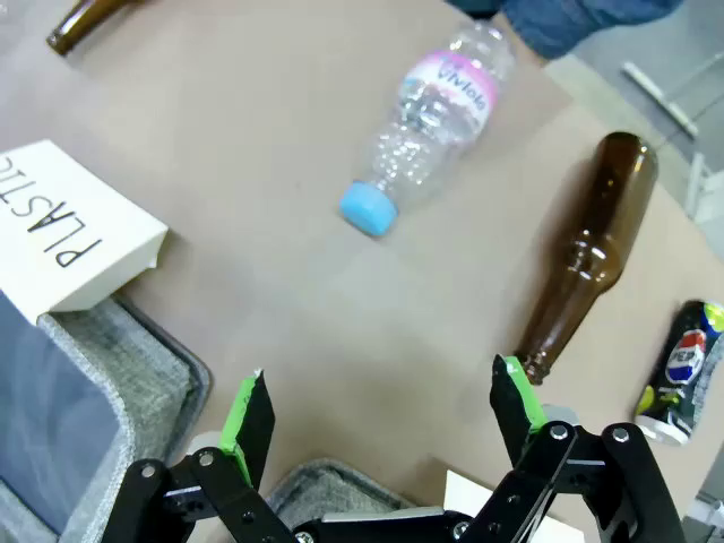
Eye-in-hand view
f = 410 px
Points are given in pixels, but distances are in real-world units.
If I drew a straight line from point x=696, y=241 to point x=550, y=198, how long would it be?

177 millimeters

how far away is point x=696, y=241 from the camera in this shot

294 millimeters

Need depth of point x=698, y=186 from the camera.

1352 millimeters

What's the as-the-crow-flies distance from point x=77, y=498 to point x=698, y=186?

2108 millimeters

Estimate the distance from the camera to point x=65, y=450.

214 millimeters

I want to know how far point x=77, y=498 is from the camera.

213 millimeters

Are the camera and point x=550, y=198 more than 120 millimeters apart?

yes

